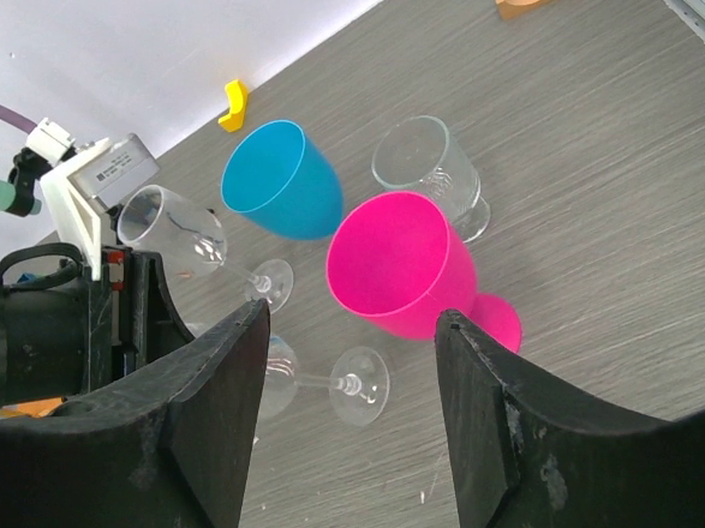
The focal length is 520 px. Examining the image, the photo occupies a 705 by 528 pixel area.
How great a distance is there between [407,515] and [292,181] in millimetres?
272

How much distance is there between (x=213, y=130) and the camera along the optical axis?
2.597 ft

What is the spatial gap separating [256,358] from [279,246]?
480mm

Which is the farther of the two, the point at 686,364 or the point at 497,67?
the point at 497,67

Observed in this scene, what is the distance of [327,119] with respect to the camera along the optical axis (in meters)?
0.655

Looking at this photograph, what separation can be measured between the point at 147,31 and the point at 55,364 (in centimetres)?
60.2

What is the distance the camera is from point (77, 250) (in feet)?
0.844

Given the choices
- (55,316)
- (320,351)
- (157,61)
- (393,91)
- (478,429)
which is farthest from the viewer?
(157,61)

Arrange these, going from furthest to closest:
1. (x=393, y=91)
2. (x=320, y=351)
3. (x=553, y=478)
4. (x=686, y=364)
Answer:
(x=393, y=91) > (x=320, y=351) > (x=686, y=364) > (x=553, y=478)

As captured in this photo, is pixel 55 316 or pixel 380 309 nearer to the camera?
pixel 55 316

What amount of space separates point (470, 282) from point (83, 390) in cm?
21.9

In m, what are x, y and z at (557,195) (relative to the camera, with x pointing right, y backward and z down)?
(0.178, -0.446, -0.060)

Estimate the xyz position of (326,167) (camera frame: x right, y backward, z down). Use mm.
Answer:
(-21, -418, -78)

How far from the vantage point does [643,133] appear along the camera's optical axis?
427 millimetres

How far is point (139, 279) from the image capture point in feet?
0.871

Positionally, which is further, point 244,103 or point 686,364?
point 244,103

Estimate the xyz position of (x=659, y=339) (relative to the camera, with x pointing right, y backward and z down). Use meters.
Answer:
(0.216, -0.359, 0.053)

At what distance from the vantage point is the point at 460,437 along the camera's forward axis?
0.111m

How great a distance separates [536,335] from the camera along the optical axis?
40.7 cm

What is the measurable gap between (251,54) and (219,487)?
2.480 ft

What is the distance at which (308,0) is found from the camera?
27.87 inches

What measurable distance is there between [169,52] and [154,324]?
0.583 metres

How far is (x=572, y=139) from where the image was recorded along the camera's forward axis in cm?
46.0
